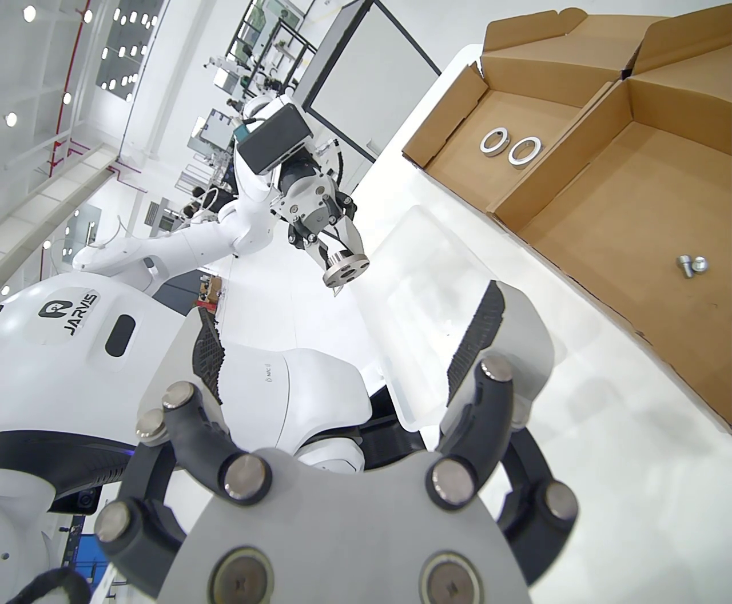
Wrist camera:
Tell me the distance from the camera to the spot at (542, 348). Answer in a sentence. From the viewpoint of this photo, the spot at (542, 348) is 0.07m away.
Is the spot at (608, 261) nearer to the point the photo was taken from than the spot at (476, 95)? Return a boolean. true
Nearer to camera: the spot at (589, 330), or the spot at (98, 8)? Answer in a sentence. Comparing the spot at (589, 330) with the spot at (98, 8), the nearer to the camera is the spot at (589, 330).
